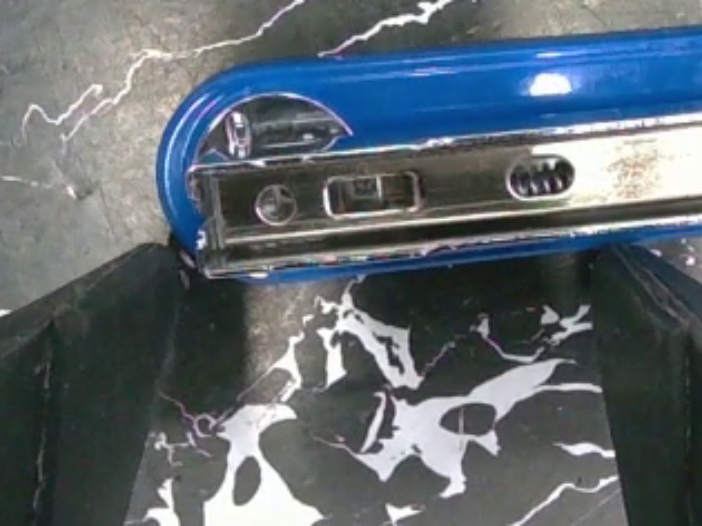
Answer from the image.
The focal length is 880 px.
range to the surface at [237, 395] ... 16 cm.
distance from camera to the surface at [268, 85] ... 14 cm.
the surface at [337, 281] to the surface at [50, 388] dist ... 6 cm.
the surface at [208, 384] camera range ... 16 cm.
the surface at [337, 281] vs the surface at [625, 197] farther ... The surface at [337, 281].
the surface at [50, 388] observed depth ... 10 cm.
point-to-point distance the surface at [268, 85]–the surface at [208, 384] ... 6 cm.
